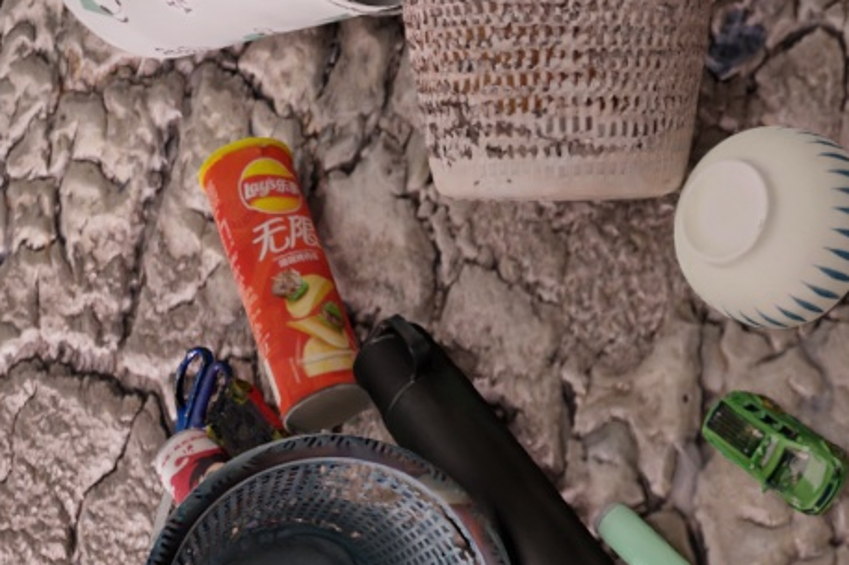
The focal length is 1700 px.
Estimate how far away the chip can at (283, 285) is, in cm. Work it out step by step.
Opposite edges: (238, 140), (334, 428)
True size across the view ≈ 21.8 cm
Size in the image = √((334 − 238)² + (428 − 140)²) = 304 px
Distance = focal length × true size ÷ size in the image = 1700 × 21.8 ÷ 304 = 121.9 cm
